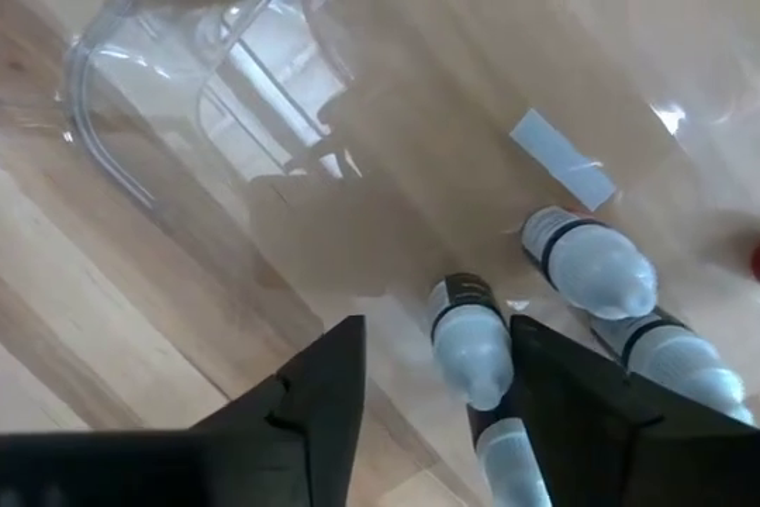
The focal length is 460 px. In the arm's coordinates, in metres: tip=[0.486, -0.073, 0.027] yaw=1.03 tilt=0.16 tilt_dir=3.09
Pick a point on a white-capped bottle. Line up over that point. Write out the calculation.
White-capped bottle: at (472, 349)
Going straight down, the gripper lands at: (442, 332)
Error right in the image: about 0.006 m
Error up in the image: about 0.001 m
Image right, in the arm's axes = (cos(yaw), sin(yaw)) = (cos(1.03), sin(1.03)) = (0.515, 0.857)
Image up, in the arm's axes = (-sin(yaw), cos(yaw)) = (-0.857, 0.515)
Move = error right * image right + error up * image up = 0.006 * (0.515, 0.857) + 0.001 * (-0.857, 0.515) = (0.002, 0.006) m
New position = tip + move = (0.486, -0.073) + (0.002, 0.006) = (0.488, -0.067) m
Distance to move = sqrt(0.002^2 + 0.006^2) = 0.006 m
Lined up before moving (within 0.02 m)? 0.006 < 0.02, so yes
